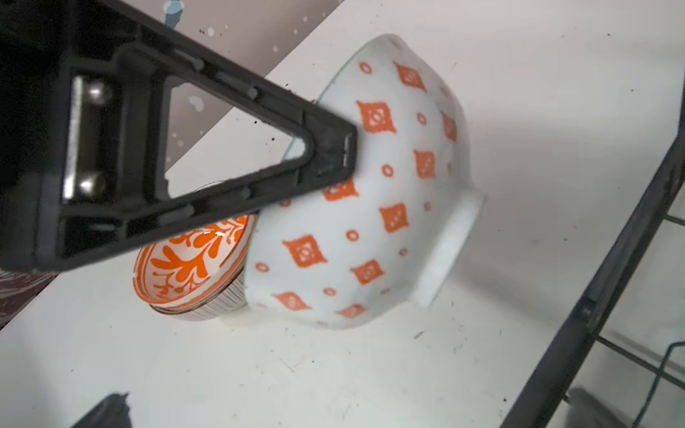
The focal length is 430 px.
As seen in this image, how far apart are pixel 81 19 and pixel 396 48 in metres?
0.093

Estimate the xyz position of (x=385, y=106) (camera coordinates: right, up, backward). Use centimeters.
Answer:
(1.4, 3.2, -13.2)

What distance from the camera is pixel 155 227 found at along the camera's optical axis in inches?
4.55

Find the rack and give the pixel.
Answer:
(591, 295)

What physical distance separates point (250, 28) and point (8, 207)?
2.130ft

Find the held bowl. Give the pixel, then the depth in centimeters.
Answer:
(376, 200), 13.1 centimeters

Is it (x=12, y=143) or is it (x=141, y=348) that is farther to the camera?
(x=141, y=348)

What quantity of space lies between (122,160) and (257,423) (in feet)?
0.875

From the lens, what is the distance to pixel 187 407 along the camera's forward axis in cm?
36.5

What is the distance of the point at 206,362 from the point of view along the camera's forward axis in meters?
0.383

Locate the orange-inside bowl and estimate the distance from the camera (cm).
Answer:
(194, 268), 40.7 cm

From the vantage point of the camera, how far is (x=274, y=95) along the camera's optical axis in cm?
11.8

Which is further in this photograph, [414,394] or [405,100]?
[414,394]

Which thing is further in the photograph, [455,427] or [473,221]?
[455,427]

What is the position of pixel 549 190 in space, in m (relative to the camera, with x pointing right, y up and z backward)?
(0.166, 0.019, -0.346)

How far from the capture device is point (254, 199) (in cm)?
12.0

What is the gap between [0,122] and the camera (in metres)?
0.097

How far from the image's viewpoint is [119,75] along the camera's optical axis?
10.8cm

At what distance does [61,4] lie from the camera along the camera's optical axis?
0.323ft
